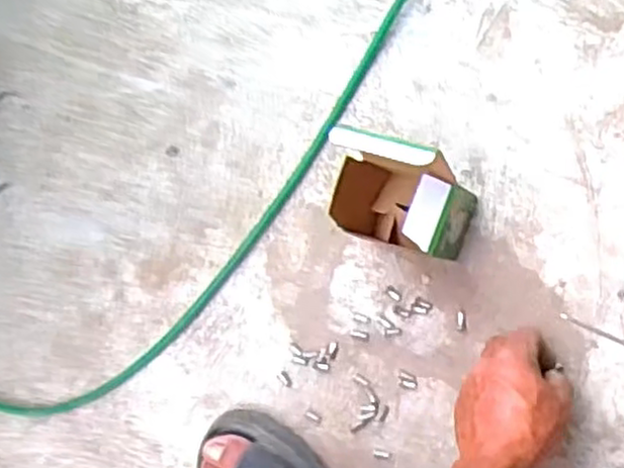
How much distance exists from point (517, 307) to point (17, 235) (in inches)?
21.96

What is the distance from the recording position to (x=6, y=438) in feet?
2.880

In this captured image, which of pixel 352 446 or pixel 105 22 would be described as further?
pixel 105 22

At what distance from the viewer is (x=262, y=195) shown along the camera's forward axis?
737mm

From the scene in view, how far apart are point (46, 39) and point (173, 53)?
16.9cm

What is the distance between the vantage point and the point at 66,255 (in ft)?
2.732

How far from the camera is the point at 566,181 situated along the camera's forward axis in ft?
1.937

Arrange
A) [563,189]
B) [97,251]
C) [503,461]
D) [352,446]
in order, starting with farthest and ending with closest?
[97,251]
[352,446]
[563,189]
[503,461]

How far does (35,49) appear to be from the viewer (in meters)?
0.888

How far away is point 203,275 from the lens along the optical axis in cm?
75.9

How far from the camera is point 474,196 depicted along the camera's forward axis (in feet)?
2.063

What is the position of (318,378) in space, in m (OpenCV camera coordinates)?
(0.009, 0.136, 0.692)

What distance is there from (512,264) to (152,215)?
37.1 cm

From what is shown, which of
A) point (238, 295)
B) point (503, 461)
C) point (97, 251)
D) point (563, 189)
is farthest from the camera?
point (97, 251)

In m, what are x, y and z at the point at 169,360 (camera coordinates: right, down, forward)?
(-0.135, 0.128, 0.771)

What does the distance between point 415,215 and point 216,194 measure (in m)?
0.250

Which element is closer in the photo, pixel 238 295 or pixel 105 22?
pixel 238 295

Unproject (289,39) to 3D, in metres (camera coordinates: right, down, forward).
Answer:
(-0.013, -0.180, 0.728)

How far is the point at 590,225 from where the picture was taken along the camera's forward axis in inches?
22.73

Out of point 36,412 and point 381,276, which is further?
point 36,412

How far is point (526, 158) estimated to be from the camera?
610mm

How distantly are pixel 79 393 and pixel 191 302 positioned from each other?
173 millimetres

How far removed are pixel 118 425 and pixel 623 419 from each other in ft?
1.681
